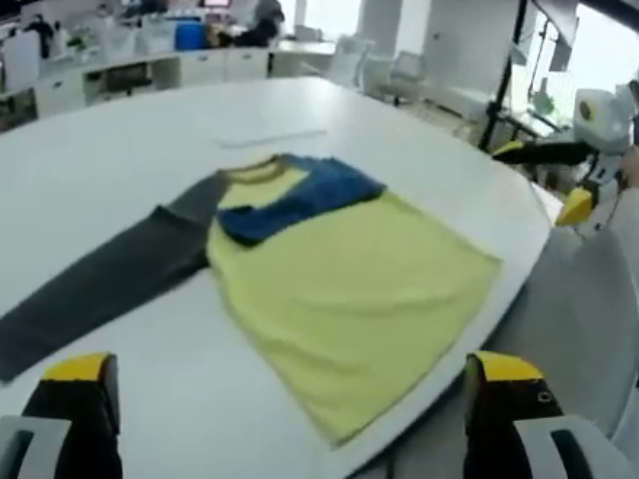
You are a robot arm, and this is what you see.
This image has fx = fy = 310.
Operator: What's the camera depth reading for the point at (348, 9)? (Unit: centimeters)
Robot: It's roughly 493.0 centimeters from the lens.
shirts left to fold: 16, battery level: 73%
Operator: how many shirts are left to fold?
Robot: there are 16 shirts left to fold.
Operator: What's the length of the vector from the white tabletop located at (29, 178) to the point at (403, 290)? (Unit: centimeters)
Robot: Straight line: 72.8 centimeters.
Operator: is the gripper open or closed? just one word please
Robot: open
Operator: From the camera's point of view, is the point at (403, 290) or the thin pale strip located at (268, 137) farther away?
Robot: Farther: the thin pale strip located at (268, 137)
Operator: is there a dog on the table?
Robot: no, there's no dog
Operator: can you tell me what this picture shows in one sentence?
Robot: a long-sleeved shirt with a yellow-green body, one dark grey sleeve and one blue sleeve lies on a white table in an office-like room, with black and yellow gripper fingers at the bottom edge.
